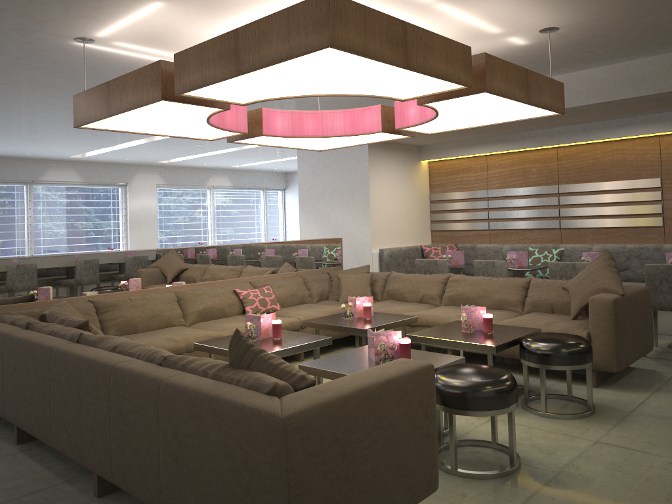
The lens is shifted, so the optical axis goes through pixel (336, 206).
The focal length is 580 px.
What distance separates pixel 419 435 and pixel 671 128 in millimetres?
5013

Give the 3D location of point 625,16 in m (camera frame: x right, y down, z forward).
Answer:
(1.94, -1.27, 3.89)

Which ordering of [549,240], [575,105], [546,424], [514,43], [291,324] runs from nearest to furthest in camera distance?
[546,424]
[514,43]
[291,324]
[575,105]
[549,240]

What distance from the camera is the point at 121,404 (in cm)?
232

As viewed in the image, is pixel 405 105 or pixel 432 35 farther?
pixel 405 105

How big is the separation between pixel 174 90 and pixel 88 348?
1446 mm

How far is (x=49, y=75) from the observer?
489 cm

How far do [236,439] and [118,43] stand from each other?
3.20 metres

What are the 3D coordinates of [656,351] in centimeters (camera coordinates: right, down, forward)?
(272, 123, 492)

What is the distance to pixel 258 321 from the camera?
3933 millimetres

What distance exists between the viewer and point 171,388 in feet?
6.86

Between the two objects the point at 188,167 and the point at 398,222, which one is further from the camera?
the point at 188,167

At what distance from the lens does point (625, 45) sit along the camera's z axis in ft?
15.0

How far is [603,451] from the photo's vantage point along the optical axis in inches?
114

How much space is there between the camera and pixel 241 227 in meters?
13.8

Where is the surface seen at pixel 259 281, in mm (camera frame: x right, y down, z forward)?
(-719, 704, 5459)

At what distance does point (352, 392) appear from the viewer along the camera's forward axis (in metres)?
1.92

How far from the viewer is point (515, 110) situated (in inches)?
156

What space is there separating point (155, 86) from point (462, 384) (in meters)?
2.26

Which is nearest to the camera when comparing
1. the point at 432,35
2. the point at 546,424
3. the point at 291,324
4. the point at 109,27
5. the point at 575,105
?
the point at 432,35

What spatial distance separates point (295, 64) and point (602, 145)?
16.1ft

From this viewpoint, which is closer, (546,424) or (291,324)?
(546,424)

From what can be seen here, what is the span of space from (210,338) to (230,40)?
92.3 inches
